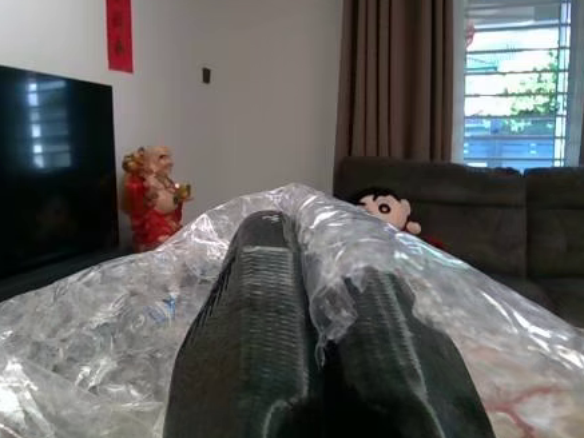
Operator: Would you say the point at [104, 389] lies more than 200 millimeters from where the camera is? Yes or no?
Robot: no
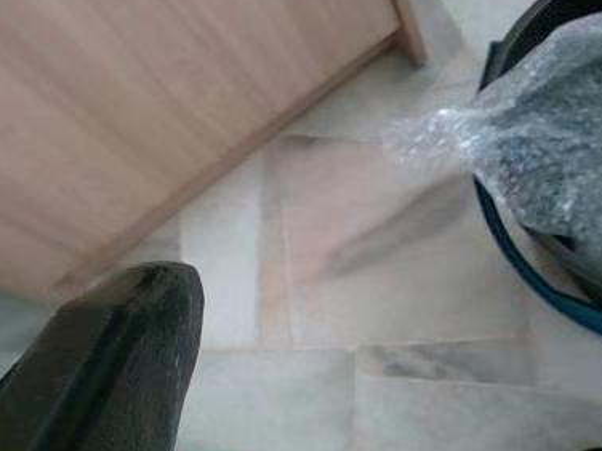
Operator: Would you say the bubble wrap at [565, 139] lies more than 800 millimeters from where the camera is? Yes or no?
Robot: no
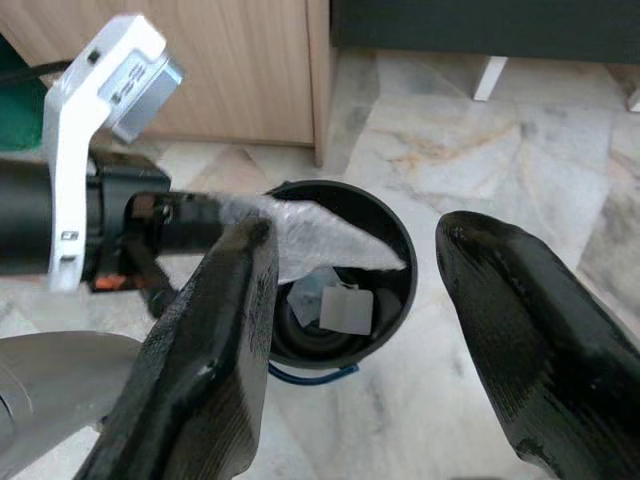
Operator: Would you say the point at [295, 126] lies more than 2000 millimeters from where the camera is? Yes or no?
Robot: no
